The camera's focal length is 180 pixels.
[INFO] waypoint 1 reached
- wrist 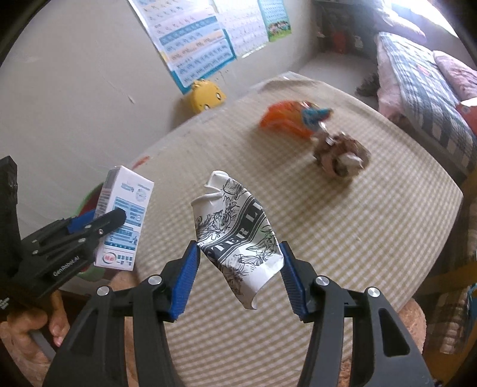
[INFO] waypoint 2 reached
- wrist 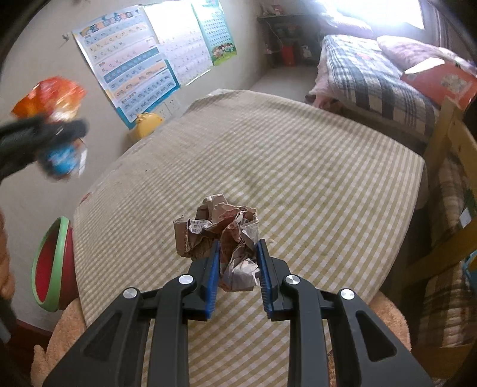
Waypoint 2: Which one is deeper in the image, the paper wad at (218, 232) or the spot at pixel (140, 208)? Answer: Measured from the camera, the farther of the spot at pixel (140, 208) and the paper wad at (218, 232) is the spot at pixel (140, 208).
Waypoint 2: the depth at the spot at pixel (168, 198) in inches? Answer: The estimated depth of the spot at pixel (168, 198) from the camera is 9.9 in.
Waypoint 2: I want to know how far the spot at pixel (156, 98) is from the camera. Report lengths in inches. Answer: The picture puts the spot at pixel (156, 98) at a depth of 28.9 in.
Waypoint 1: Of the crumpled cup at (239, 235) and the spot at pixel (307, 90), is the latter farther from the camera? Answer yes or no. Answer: Yes
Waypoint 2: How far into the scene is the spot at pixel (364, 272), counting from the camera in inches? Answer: From the look of it, the spot at pixel (364, 272) is 5.1 in from the camera.
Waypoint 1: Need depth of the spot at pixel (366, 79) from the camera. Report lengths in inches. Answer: The picture puts the spot at pixel (366, 79) at a depth of 37.0 in.
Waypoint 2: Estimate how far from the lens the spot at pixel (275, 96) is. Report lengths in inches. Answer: Along the camera's viewing axis, the spot at pixel (275, 96) is 13.6 in out.
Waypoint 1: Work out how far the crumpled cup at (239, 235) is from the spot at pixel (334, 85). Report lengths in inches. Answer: The Euclidean distance from the crumpled cup at (239, 235) to the spot at pixel (334, 85) measures 59.9 in.
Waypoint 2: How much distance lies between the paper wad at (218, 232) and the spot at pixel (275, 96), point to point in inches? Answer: The Euclidean distance from the paper wad at (218, 232) to the spot at pixel (275, 96) measures 13.6 in.
